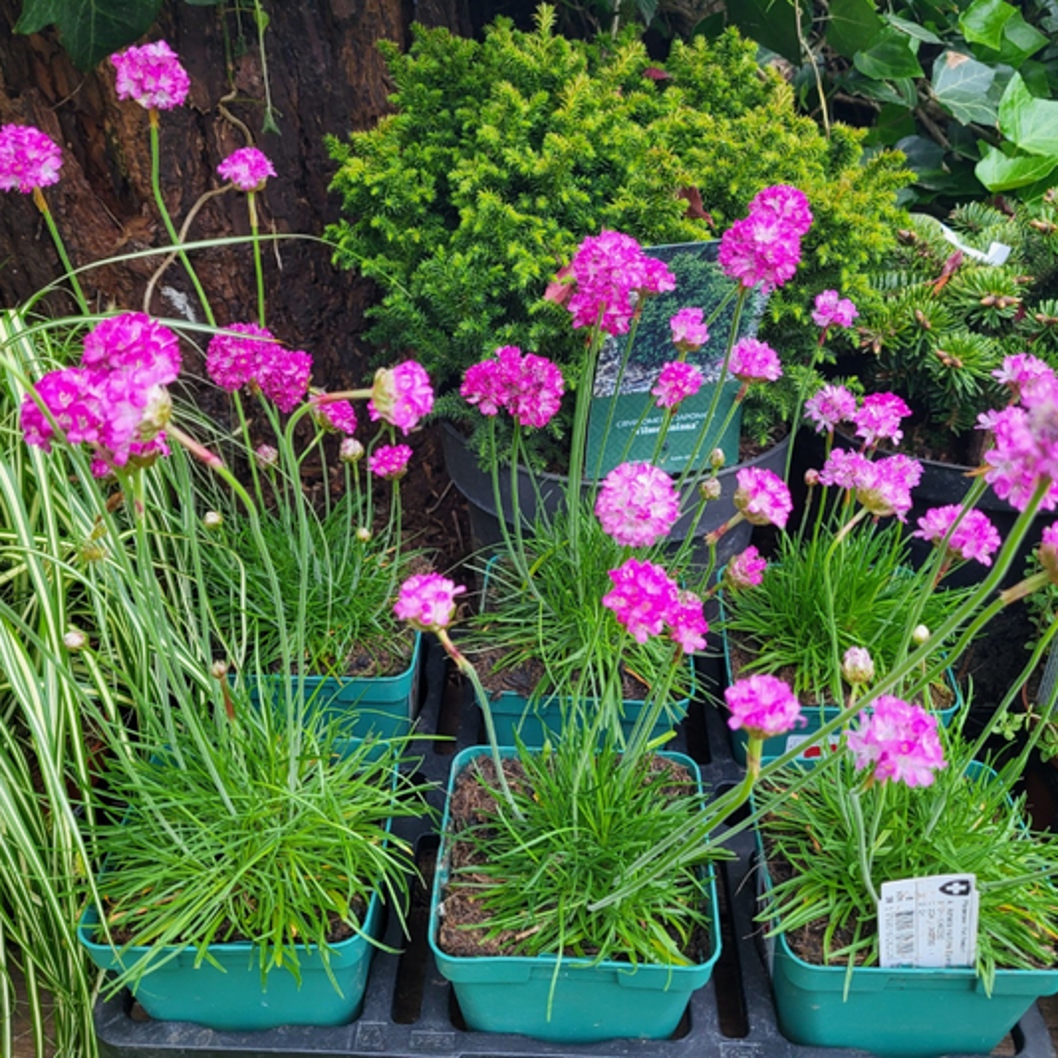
depth of the white sticker on pot at (927, 922)
Tell me briefly.

Roughly 0.501 m.

Say which is more distant from the camera: the surface at (745, 92) or the square plastic pot at (572, 981). Answer in a sentence.

That would be the surface at (745, 92).

Need depth of the green plastic pot at (245, 981) from the camera. Tell me briefly.

Depth: 0.526 m.

Out of the pink flower at (612, 280) and the surface at (538, 294), which is closer in? Tell me briefly.

The pink flower at (612, 280).

